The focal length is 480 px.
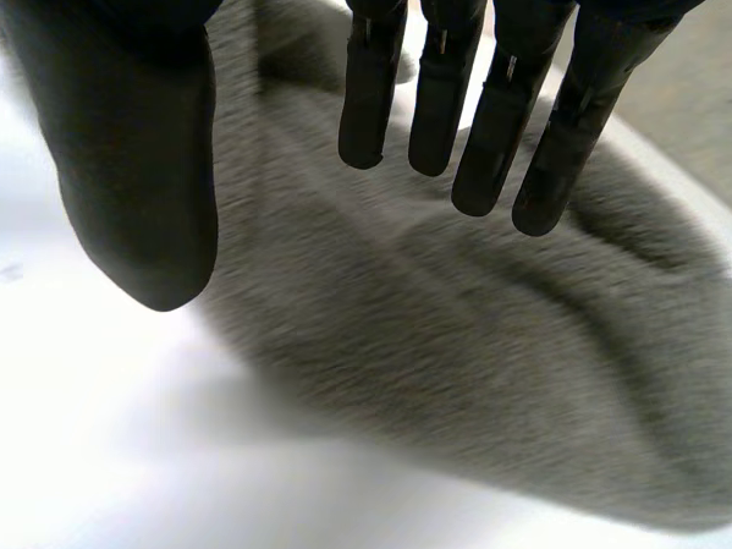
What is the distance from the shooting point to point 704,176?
0.631 meters

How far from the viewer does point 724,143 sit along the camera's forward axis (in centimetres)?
61.2

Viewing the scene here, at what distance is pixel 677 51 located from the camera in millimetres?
665

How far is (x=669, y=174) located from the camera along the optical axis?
620 mm

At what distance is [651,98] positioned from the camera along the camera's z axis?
69.4 centimetres

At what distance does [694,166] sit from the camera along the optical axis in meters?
0.642

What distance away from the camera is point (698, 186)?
62.5cm
